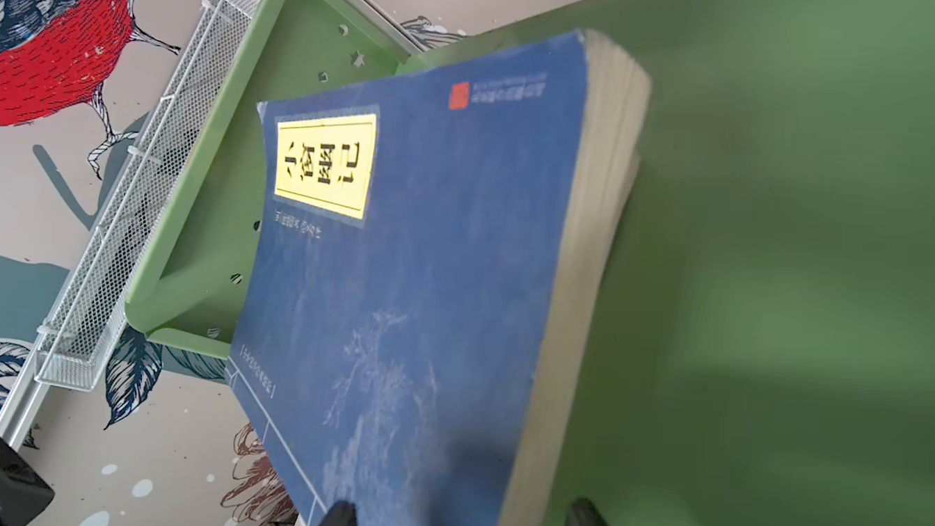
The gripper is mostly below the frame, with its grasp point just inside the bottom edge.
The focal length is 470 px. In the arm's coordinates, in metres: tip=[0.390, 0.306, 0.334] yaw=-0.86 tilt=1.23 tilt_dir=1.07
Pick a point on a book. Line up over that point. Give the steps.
Book: pixel (451, 181)
Spot straight below the gripper: (454, 521)
Gap right in the picture ≈ 0.018 m
Gap up in the picture ≈ 0.062 m
Picture right, in the arm's axes = (cos(yaw), sin(yaw)) = (cos(-0.86), sin(-0.86)) = (0.652, -0.758)
Picture up, in the arm's axes = (-sin(yaw), cos(yaw)) = (0.758, 0.652)
Move = gap right · picture right + gap up · picture up = 0.018 · (0.652, -0.758) + 0.062 · (0.758, 0.652) = (0.059, 0.027) m
Target = tip + move = (0.390, 0.306) + (0.059, 0.027) = (0.449, 0.333) m
Distance to move = √(0.059² + 0.027²) = 0.065 m
Lined up before moving (within 0.02 m)? 0.065 ≥ 0.02, so no
